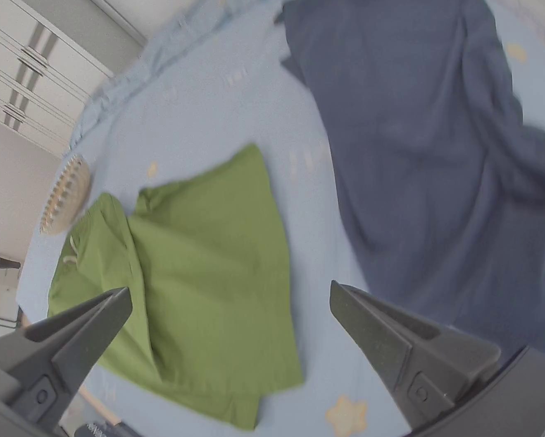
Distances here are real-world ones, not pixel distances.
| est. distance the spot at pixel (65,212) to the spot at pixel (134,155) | 0.253 meters |
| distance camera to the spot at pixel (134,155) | 0.420 meters |
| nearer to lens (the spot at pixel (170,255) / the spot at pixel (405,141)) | the spot at pixel (405,141) |
